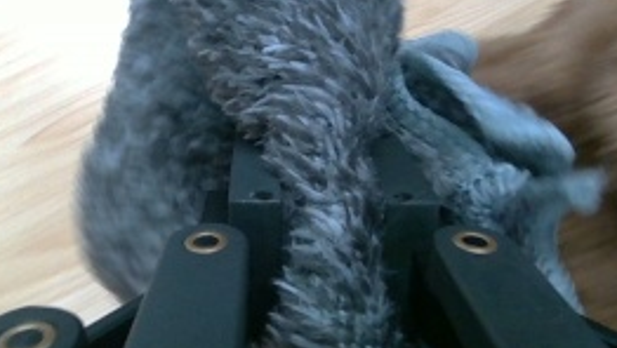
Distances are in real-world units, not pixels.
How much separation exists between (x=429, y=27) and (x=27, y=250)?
238 mm

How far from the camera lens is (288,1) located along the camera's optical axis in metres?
0.10

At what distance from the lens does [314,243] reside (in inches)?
3.34

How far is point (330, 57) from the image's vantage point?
0.324 feet

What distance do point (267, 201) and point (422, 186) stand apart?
0.090 ft

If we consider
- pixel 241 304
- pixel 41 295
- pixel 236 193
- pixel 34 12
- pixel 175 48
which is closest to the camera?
pixel 241 304

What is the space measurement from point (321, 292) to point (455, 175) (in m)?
0.05

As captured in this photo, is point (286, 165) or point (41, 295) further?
point (41, 295)

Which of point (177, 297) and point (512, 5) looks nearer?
point (177, 297)

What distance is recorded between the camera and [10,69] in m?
0.27

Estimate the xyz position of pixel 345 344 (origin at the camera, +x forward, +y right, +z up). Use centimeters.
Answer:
(8.0, 0.6, -2.7)

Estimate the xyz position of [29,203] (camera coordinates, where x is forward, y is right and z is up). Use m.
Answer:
(0.226, -0.127, -0.013)

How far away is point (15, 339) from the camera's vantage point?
0.194 feet

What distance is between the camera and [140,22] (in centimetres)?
12.0

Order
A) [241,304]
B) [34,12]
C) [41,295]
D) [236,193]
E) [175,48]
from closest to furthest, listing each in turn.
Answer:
[241,304], [236,193], [175,48], [41,295], [34,12]

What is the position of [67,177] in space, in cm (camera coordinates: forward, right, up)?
(23.4, -11.4, -0.2)

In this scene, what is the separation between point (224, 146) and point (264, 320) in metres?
0.05

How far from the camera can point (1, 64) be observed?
26.8 centimetres

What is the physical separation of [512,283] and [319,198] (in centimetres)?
3.3

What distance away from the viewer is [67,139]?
0.803 feet

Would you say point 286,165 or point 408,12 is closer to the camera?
point 286,165

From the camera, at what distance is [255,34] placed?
0.10 m

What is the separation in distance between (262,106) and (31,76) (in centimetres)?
22.2
